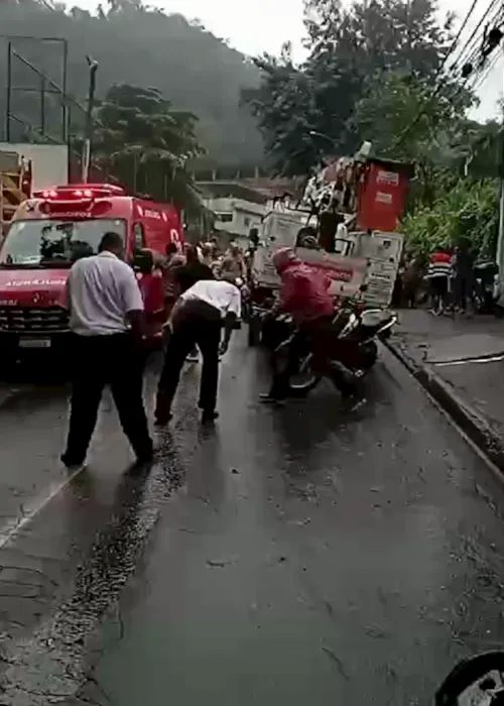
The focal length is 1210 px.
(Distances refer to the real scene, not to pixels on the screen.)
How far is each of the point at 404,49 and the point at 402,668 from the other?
53.9 m

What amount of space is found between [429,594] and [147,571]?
1.53 meters

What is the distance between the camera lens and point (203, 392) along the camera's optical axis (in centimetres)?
1232

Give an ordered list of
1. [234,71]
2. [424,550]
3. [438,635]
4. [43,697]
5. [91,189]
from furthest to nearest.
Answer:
1. [234,71]
2. [91,189]
3. [424,550]
4. [438,635]
5. [43,697]

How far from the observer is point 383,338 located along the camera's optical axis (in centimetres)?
2217

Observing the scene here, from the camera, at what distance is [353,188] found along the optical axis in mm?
21312

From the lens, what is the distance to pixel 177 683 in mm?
4914

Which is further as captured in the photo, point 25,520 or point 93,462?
point 93,462

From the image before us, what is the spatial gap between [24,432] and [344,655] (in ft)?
22.0

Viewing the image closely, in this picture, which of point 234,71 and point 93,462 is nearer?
point 93,462

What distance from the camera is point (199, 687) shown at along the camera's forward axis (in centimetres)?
488

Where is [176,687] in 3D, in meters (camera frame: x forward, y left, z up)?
(4.87, 0.30, -1.34)

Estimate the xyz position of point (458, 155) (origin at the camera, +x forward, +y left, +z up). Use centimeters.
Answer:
(3111, -528, 505)

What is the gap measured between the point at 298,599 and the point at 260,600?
0.20 metres

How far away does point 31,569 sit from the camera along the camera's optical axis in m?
6.68

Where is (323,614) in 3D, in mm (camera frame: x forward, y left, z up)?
(5906, -346, -1272)

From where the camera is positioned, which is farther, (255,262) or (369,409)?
(255,262)

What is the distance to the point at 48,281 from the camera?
15.6m

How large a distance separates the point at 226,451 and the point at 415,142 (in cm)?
3046

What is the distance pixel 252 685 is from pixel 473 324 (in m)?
20.8

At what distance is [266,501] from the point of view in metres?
8.51

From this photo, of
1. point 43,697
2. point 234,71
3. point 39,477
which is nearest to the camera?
point 43,697

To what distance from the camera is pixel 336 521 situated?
7992mm
